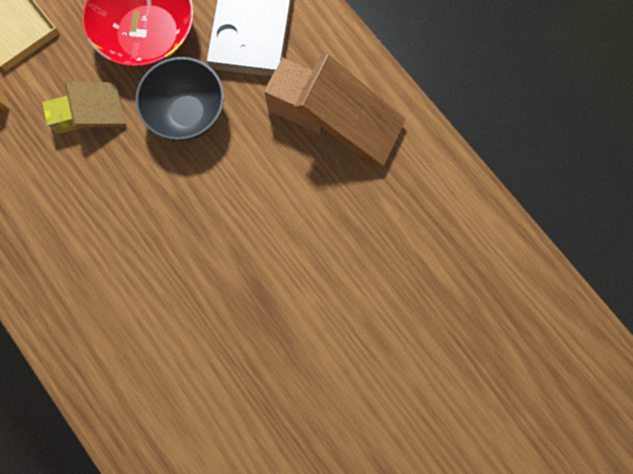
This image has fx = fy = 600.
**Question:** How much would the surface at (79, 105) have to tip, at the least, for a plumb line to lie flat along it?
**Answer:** about 57 degrees

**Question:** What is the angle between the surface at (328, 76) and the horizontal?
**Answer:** about 35 degrees

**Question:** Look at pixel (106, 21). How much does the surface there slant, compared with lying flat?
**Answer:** about 49 degrees

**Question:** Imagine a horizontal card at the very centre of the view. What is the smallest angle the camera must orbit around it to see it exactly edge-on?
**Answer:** about 79 degrees

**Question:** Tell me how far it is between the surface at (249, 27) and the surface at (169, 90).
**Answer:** about 17 cm

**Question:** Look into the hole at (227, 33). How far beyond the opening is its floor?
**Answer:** about 1 cm

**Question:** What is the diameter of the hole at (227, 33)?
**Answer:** about 4 cm

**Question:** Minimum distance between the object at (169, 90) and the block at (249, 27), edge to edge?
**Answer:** about 2 cm

